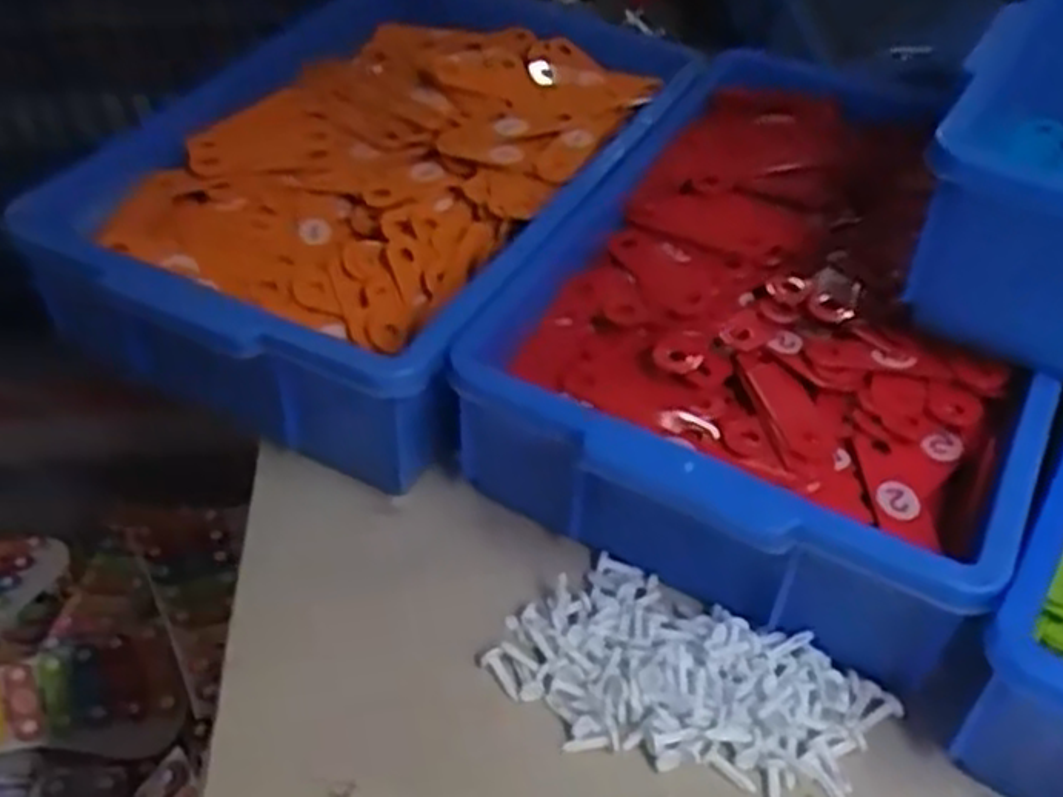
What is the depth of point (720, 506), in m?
0.510
